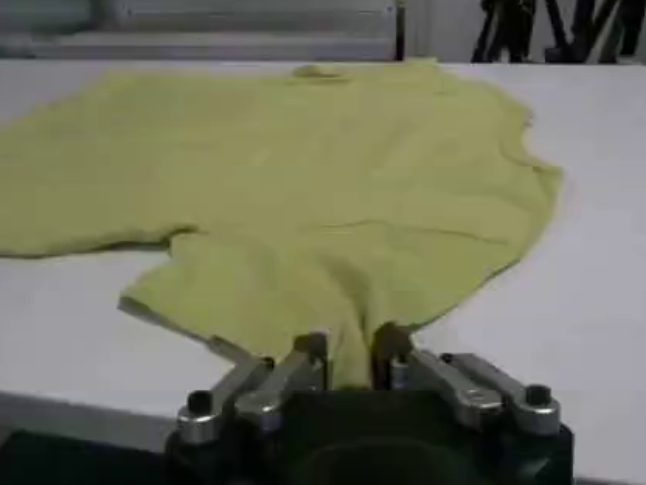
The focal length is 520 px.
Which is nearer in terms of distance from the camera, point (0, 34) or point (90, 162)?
point (90, 162)

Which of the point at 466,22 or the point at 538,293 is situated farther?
the point at 466,22

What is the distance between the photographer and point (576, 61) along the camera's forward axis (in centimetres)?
112.9

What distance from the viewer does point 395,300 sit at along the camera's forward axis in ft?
0.839

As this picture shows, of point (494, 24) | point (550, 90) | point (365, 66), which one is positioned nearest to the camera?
point (550, 90)

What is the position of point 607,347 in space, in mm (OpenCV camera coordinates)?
(128, 47, 225)

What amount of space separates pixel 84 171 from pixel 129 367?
23.9 centimetres

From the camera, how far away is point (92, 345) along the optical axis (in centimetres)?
25.0

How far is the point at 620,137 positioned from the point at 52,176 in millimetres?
475

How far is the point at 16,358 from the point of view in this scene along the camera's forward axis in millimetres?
248

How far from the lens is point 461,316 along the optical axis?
250 millimetres

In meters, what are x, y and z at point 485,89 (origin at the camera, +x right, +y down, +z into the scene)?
(0.174, -0.164, 0.543)

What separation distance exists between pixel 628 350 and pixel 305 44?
3.406ft

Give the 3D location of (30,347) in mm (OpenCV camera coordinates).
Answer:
(-142, 51, 253)

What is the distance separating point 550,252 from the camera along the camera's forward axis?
29.2 cm

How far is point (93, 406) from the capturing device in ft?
0.724

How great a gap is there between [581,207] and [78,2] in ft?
5.314

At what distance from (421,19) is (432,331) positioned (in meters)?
1.406

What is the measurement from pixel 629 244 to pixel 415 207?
0.129 meters

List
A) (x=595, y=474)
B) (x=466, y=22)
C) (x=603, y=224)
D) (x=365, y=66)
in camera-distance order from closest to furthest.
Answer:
(x=595, y=474) < (x=603, y=224) < (x=365, y=66) < (x=466, y=22)

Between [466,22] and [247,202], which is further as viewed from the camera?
[466,22]

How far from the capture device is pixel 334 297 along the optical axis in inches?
10.24

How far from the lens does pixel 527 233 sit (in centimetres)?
30.6
